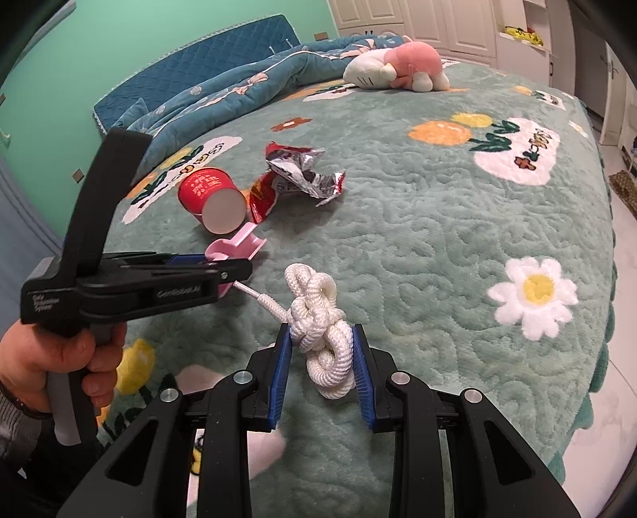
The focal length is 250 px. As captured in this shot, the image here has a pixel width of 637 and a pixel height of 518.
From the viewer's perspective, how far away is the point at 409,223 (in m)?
0.189

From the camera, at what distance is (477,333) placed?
0.123m

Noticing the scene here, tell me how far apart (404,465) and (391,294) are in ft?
0.405

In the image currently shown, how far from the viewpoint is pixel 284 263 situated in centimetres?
21.0

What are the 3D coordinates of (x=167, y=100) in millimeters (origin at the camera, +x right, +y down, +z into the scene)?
(-1120, -1259, 1239)

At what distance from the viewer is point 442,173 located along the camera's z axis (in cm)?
21.7

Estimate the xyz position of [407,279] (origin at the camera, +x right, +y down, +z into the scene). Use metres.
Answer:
(0.061, 0.006, 0.161)

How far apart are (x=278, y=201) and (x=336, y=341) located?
0.197 meters

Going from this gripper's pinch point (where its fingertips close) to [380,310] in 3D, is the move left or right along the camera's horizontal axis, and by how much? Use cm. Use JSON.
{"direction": "right", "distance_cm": 3.9}

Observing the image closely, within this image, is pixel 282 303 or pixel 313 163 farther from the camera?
pixel 313 163

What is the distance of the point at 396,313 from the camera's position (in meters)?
0.150

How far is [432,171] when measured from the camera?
224mm

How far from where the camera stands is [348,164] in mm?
272

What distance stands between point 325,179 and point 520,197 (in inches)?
7.68

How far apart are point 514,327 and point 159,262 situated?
27.1cm

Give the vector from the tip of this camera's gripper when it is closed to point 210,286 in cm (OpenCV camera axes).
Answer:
(-6.3, -2.7, 0.4)

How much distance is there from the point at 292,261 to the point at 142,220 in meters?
0.362

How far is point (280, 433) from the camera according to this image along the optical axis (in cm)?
12.3

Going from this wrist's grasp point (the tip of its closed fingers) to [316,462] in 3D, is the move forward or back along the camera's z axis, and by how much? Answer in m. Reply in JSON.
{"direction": "back", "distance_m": 0.024}

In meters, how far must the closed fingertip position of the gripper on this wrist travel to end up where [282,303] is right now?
0.063

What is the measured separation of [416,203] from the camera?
201mm

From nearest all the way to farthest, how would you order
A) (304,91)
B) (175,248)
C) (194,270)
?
(194,270), (175,248), (304,91)

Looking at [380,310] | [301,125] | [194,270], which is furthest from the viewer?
[301,125]

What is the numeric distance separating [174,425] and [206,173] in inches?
10.46

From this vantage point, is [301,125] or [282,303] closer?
[282,303]

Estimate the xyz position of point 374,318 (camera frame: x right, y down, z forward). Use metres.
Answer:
(0.036, 0.031, 0.153)
